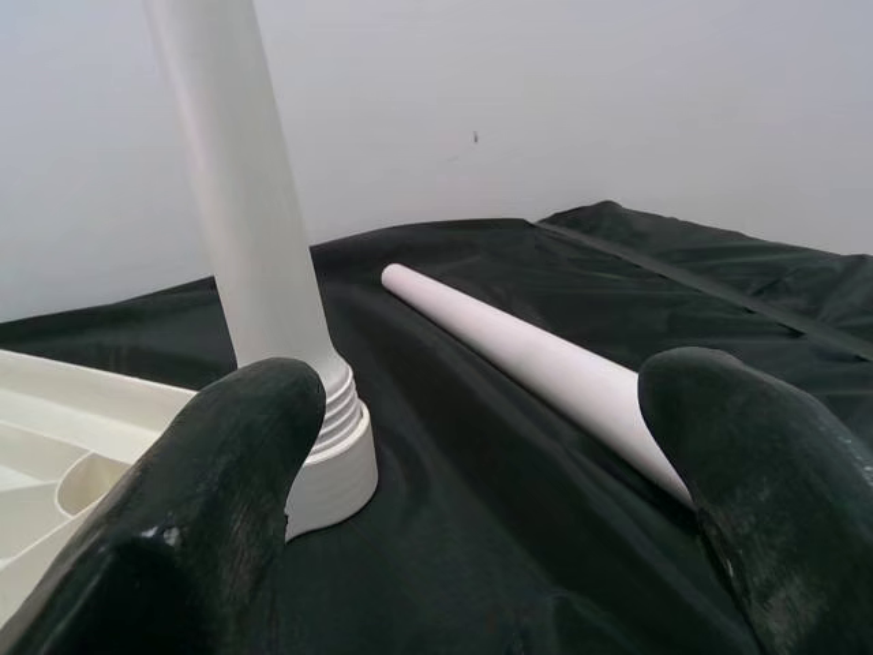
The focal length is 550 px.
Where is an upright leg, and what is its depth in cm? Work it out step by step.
Pixel: (239, 205)
Opposite edges: (212, 270), (307, 243)
Size in pixels = sqrt((307 - 212)^2 + (270 - 243)^2) = 99 px
Actual size: about 3.9 cm
Distance = focal length * actual size / size in pixels = 550 * 3.9 / 99 = 21.7 cm
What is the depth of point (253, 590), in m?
0.07
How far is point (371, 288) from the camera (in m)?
0.54
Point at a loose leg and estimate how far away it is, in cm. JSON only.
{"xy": [546, 370], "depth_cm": 30.0}
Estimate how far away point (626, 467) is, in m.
0.25
